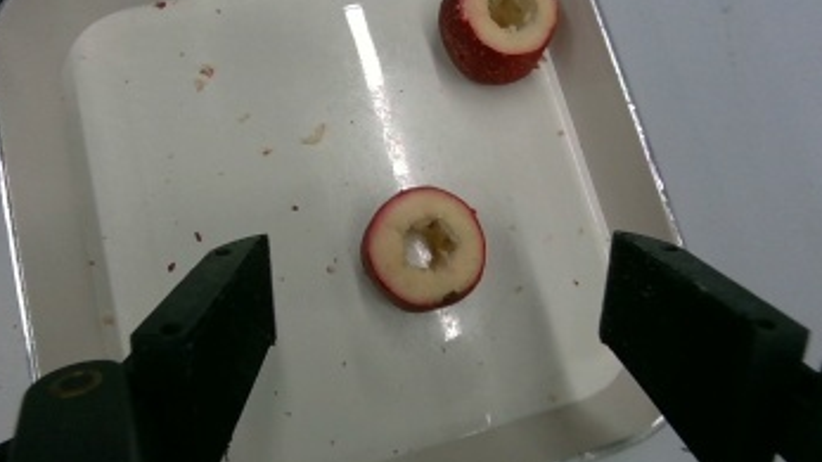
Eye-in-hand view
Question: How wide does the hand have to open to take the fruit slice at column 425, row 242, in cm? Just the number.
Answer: 2.8

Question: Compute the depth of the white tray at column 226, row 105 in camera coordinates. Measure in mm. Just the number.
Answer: 138

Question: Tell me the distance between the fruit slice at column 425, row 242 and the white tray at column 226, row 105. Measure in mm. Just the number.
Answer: 66

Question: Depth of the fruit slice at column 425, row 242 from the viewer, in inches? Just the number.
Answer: 4.8

